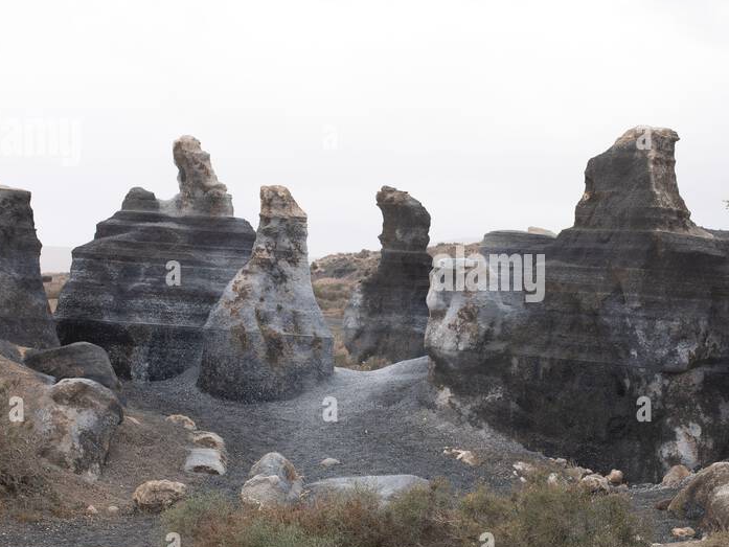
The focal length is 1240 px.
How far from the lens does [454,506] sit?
11.3 meters

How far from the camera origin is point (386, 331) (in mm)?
34982

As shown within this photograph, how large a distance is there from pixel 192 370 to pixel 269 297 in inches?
107

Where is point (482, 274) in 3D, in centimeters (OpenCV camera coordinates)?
(208, 2, 2186)

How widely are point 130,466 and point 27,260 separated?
10.7 meters

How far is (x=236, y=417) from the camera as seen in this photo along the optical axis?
23.3m

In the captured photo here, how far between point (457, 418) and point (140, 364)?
28.9ft

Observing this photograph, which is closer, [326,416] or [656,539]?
[656,539]

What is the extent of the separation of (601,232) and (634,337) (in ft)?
6.48

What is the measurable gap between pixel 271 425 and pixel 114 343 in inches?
247

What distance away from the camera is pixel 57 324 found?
28.3 meters

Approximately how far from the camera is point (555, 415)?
2043 cm

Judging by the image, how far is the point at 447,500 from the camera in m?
11.2

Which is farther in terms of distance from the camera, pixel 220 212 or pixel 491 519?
pixel 220 212

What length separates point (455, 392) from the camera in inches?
854

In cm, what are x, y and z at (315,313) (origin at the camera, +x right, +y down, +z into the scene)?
(-100, 82, 2568)

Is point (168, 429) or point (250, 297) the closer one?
point (168, 429)

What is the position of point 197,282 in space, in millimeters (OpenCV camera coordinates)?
(-3665, 217, 27892)

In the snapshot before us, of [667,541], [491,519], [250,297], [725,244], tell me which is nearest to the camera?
[491,519]

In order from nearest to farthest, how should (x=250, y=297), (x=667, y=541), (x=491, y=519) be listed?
(x=491, y=519) → (x=667, y=541) → (x=250, y=297)

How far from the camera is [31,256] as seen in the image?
92.1 ft

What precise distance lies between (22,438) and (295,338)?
9065mm

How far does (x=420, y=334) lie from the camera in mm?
34257
